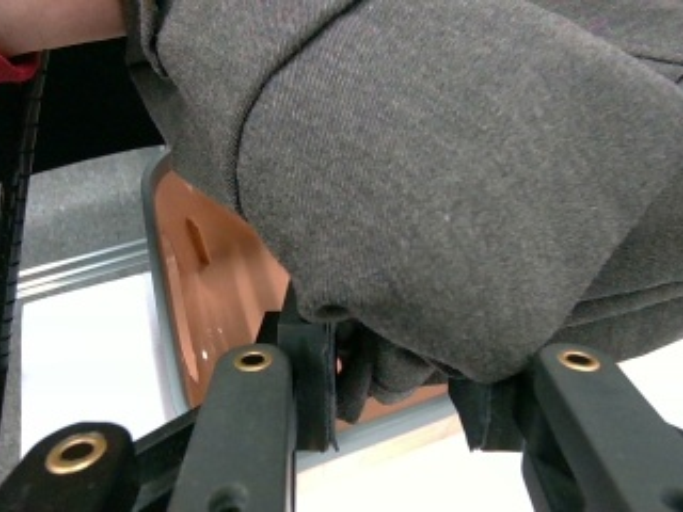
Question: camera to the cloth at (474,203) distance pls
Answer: about 2.7 inches

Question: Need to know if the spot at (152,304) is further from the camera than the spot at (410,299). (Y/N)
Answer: Y

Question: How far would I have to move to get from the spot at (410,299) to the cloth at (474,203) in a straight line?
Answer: about 0.7 inches

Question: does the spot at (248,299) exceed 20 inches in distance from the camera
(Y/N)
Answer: N

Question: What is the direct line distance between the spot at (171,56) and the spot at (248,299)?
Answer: about 8.4 inches

